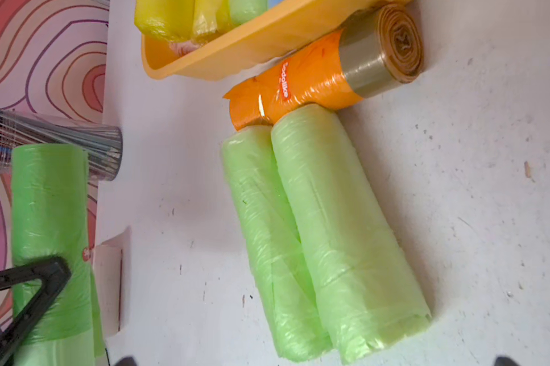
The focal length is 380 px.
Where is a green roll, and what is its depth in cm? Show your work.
Pixel: (372, 304)
Edge pixels: (282, 118), (390, 345)
Size in the image = sqrt((390 - 282)^2 + (345 - 118)^2) = 251 px
True size ≈ 13.6 cm
Depth = focal length * true size / size in the image = 380 * 13.6 / 251 = 20.6 cm
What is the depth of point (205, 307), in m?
0.384
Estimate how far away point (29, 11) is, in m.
0.684
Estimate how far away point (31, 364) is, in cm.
23.5
